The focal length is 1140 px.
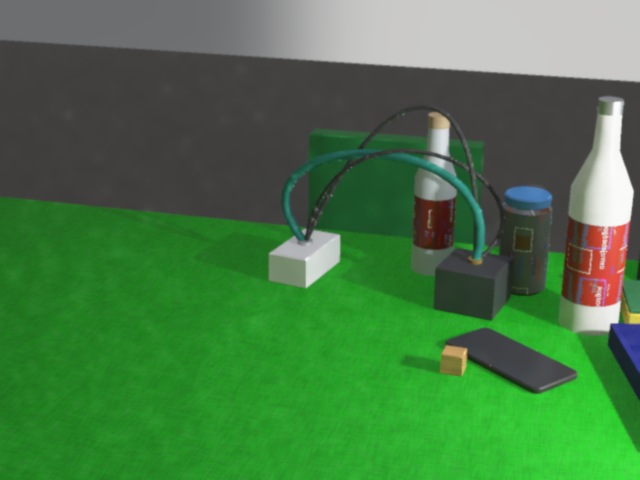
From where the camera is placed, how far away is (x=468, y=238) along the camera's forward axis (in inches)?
138.32

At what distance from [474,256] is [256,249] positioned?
371 mm

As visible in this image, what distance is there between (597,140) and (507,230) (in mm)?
206

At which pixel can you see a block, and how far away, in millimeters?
(453, 360), 1353 millimeters

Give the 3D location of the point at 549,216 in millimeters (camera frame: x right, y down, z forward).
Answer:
(312, -32, 1551)

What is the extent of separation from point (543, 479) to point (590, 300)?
363mm

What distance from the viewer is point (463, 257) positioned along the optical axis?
1548 millimetres

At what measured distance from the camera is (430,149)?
160.2 cm

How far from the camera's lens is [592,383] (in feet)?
4.41

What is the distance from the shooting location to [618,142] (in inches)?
55.36

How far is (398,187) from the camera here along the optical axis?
351.4cm

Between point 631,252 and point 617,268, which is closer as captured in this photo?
point 617,268

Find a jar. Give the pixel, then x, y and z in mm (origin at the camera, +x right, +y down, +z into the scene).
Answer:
[527, 237], at (281, -3, 1547)

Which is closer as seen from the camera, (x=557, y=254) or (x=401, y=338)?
(x=401, y=338)

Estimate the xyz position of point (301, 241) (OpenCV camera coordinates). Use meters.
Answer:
(-0.026, 0.002, 1.635)

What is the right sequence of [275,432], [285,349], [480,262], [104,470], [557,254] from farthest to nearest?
1. [557,254]
2. [480,262]
3. [285,349]
4. [275,432]
5. [104,470]

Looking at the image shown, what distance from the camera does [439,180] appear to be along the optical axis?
1601mm

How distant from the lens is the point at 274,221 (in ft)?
12.35

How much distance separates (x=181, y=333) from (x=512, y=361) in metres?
0.42
